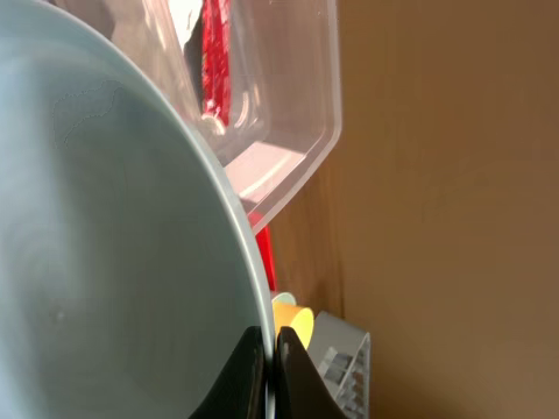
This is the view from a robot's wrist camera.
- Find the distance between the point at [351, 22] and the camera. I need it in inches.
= 18.7
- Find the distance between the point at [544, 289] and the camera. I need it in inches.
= 22.6
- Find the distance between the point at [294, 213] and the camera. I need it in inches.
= 22.3
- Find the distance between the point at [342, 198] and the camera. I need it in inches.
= 26.5
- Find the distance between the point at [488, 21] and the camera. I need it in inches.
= 15.9
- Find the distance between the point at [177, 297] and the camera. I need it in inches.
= 4.6
